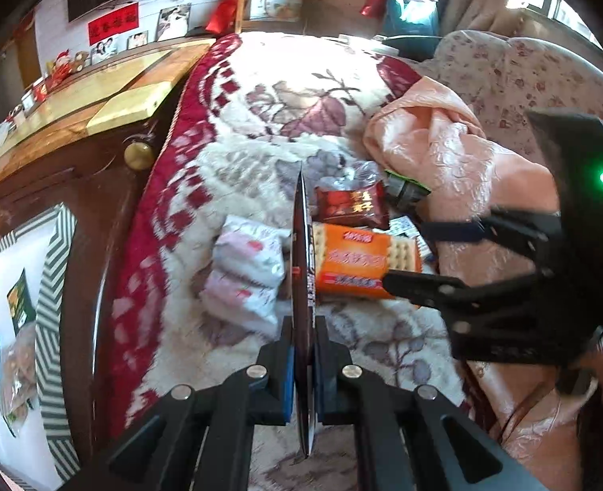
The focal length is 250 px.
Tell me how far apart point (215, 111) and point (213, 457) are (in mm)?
438

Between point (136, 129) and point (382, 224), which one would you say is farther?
point (136, 129)

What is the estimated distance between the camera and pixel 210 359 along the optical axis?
16.6 cm

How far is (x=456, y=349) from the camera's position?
0.301 feet

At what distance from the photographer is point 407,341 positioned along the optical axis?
0.675 feet

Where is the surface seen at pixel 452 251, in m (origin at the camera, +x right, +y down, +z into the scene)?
(0.178, 0.005, 0.249)

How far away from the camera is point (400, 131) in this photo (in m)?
0.35

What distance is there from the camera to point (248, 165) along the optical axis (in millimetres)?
294

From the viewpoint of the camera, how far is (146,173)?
1.580ft

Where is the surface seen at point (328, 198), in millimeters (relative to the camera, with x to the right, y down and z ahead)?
(26, -46, 236)

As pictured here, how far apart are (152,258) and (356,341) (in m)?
0.21

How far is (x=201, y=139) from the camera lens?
33.6 cm

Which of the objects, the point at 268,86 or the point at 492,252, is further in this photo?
the point at 268,86

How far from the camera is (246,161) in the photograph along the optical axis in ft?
0.98

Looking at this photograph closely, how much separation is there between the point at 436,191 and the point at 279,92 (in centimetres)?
29.3

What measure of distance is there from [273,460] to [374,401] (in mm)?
139

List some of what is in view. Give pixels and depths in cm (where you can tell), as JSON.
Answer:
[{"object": "floral blanket", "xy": [266, 117], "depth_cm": 36.9}, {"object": "striped tray", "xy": [51, 289]}, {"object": "white-and-pink packet", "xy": [246, 273], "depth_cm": 17.3}, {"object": "red packet", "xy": [352, 203], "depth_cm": 23.2}, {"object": "long dark snack bar", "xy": [301, 265], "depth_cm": 10.9}, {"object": "peach blanket", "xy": [438, 153], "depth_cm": 28.0}]

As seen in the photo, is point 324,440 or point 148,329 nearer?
point 324,440
